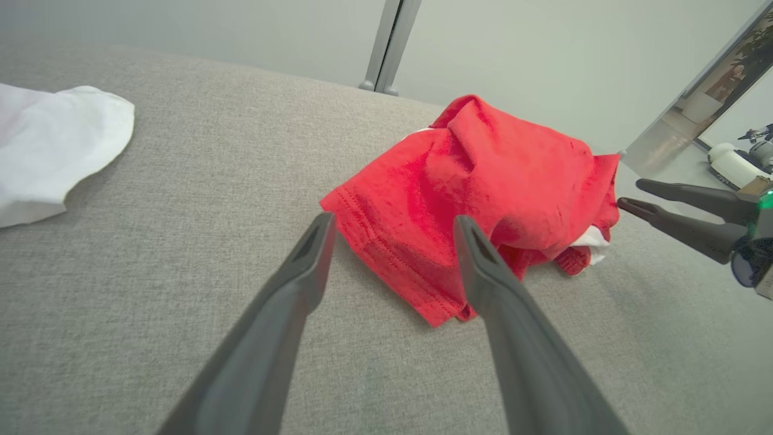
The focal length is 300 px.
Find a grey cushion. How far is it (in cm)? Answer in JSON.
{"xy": [211, 150], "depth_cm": 21.8}
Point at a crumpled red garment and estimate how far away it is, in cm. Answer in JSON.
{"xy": [482, 182], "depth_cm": 16.6}
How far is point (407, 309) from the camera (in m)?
0.18
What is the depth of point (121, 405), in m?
0.12
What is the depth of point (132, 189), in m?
0.18
